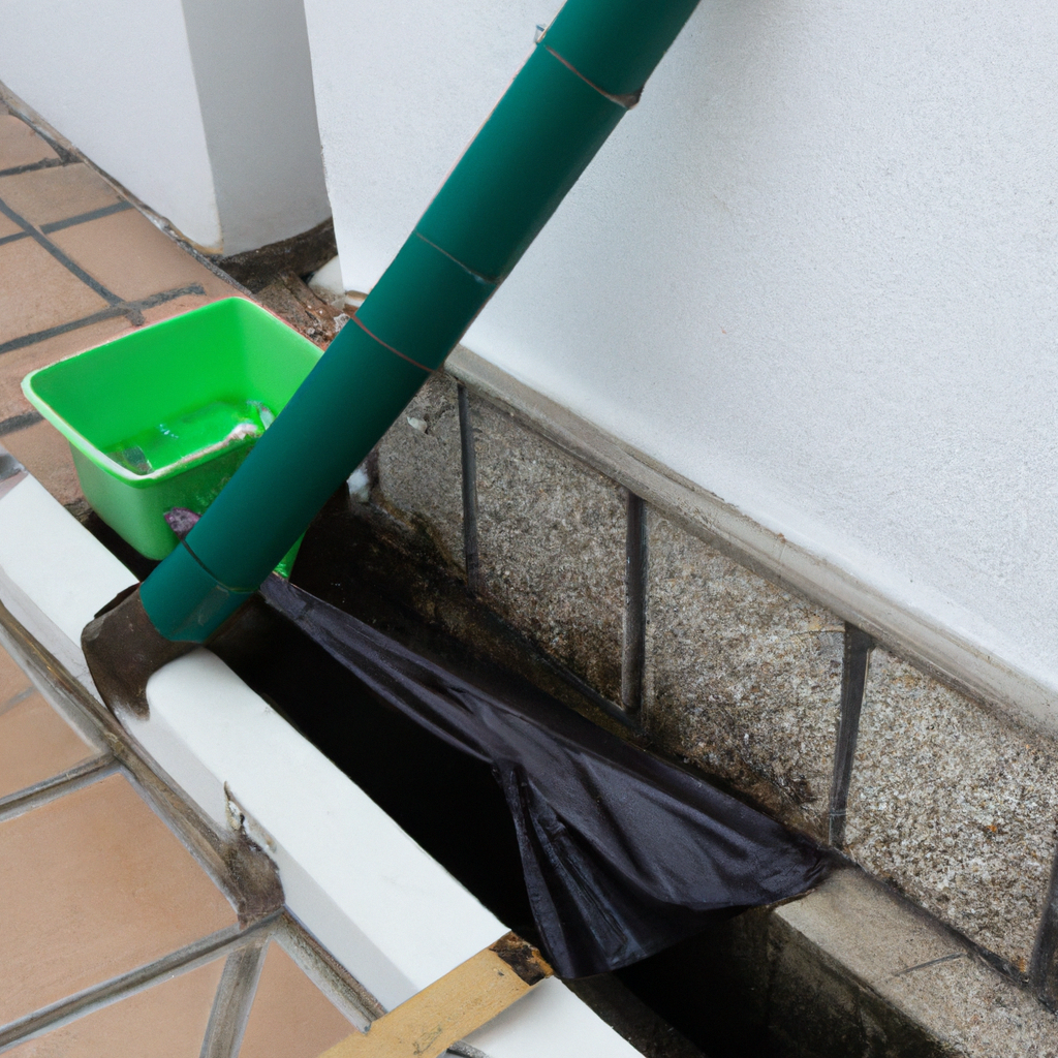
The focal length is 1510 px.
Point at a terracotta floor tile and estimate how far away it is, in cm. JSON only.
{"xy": [131, 256], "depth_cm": 212.4}
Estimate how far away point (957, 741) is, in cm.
130.6
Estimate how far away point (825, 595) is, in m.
1.34
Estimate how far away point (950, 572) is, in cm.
126.5
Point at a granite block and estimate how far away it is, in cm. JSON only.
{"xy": [742, 676], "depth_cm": 145.6}
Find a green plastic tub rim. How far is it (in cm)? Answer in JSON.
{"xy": [151, 371], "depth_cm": 178.2}
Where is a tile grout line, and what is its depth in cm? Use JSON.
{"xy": [848, 727], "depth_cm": 138.4}
